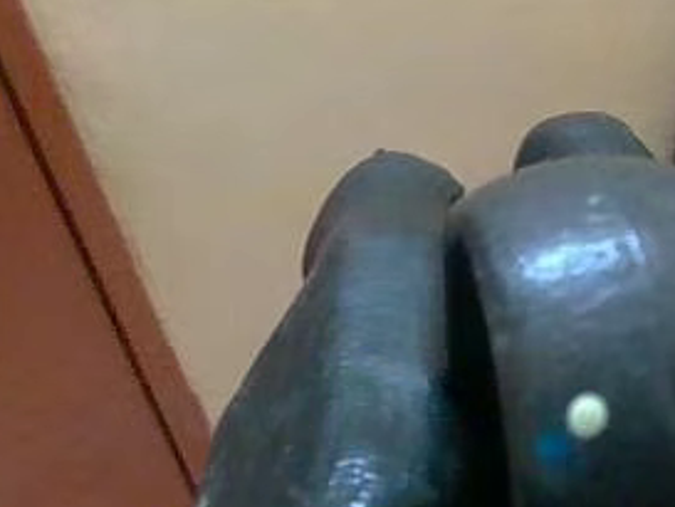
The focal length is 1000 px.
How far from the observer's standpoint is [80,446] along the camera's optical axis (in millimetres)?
901

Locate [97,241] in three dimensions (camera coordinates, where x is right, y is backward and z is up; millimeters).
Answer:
(-180, -795, 12)

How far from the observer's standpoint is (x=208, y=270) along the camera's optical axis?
2.672 ft

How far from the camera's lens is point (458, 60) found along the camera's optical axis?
70.0 cm

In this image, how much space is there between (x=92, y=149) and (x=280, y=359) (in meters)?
0.711

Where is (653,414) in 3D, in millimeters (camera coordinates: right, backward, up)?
(21, -68, -11)

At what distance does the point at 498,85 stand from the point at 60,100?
309 mm

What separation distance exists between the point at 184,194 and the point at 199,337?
0.439 feet

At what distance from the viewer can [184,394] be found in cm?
87.4

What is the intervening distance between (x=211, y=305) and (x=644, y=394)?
77.4 cm

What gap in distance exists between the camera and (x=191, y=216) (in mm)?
787

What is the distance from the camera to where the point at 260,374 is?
7.5cm

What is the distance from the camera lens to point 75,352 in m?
0.852

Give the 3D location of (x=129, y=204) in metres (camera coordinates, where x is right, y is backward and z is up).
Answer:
(-0.155, -0.783, 0.039)

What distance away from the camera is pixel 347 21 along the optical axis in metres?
0.690

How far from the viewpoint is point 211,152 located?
754mm
